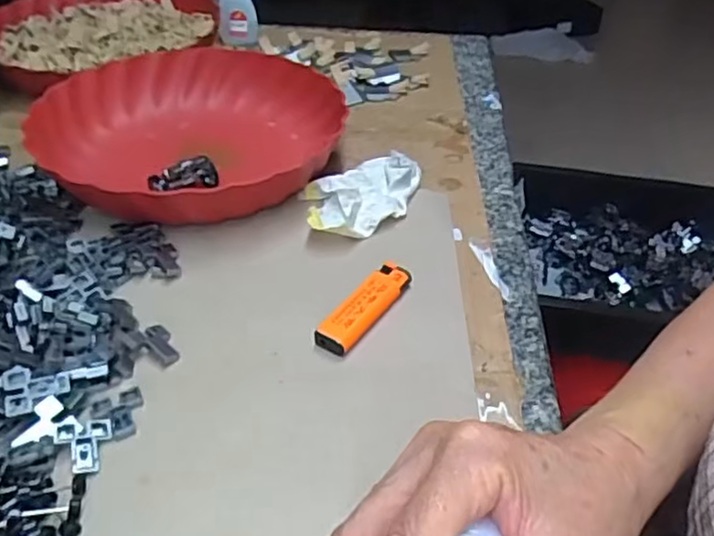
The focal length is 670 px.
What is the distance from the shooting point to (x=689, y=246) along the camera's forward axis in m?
0.885

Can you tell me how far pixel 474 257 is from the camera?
0.488m

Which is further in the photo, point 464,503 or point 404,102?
point 404,102

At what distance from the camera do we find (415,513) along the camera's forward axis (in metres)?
0.212

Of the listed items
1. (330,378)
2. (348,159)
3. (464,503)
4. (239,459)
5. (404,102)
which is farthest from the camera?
(404,102)

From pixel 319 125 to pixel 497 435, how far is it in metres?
0.423

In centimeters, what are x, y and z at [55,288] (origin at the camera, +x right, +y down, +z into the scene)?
(-19.2, 1.3, 44.8)

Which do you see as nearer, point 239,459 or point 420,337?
point 239,459

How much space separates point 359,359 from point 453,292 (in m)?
0.089

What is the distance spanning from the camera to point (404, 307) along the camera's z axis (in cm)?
44.5

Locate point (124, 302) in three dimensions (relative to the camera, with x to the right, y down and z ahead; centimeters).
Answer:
(-15.0, 2.2, 44.9)

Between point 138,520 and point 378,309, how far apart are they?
182 millimetres

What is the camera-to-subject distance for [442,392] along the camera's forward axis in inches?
15.78

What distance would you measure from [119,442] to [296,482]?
0.097 meters

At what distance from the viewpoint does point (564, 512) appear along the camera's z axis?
22.4 cm

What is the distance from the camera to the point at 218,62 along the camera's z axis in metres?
0.637

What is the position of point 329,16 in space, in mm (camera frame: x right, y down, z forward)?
(-90, -855, 2281)

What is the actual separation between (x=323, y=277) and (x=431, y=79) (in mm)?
363

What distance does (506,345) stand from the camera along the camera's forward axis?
0.427 metres

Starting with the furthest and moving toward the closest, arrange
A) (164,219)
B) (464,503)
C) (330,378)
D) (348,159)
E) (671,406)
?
(348,159) → (164,219) → (330,378) → (671,406) → (464,503)

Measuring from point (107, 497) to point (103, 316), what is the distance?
4.96 inches

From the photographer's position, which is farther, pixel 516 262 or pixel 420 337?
pixel 516 262

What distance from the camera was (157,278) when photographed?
470 millimetres
